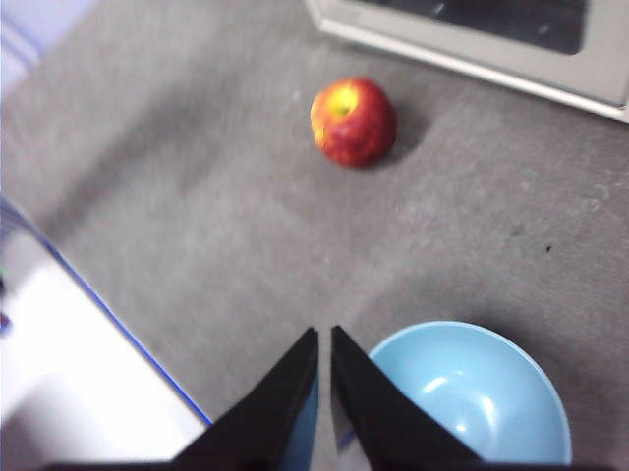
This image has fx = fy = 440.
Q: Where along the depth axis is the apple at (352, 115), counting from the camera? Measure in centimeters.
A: 35.4 cm.
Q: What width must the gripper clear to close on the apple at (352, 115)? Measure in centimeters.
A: Roughly 6.9 cm.
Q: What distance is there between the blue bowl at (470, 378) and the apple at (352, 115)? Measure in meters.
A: ~0.214 m
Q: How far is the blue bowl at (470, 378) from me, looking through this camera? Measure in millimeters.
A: Somewhere near 297 mm.
